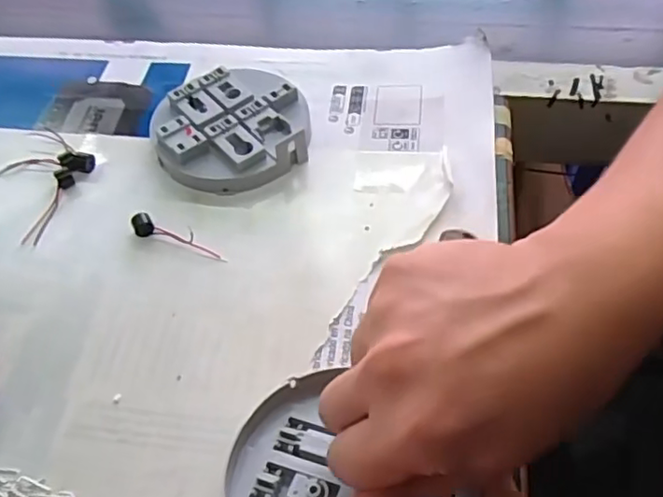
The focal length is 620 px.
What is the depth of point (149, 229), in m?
0.36
